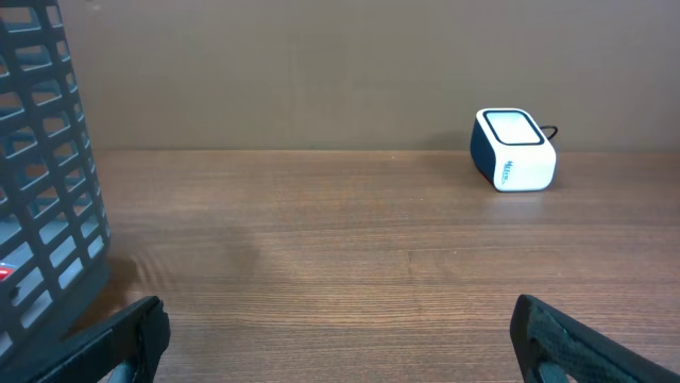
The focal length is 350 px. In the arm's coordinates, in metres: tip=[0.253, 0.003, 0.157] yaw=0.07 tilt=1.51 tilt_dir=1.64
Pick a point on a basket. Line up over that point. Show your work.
Basket: pixel (55, 233)
Going straight down, the gripper lands: below the picture
Gap right in the picture ≈ -0.215 m
Gap up in the picture ≈ 0.141 m
Picture right, in the arm's axes = (cos(yaw), sin(yaw)) = (cos(0.07), sin(0.07)) = (0.998, 0.070)
Picture up, in the arm's axes = (-sin(yaw), cos(yaw)) = (-0.070, 0.998)
Move = gap right × picture right + gap up × picture up = -0.215 × (0.998, 0.070) + 0.141 × (-0.070, 0.998) = (-0.224, 0.126) m
Goal = tip + move = (0.253, 0.003) + (-0.224, 0.126) = (0.029, 0.129) m
Distance to move = √((-0.224)² + 0.126²) = 0.257 m
Lined up already (within 0.02 m)? 0.257 ≥ 0.02, so no
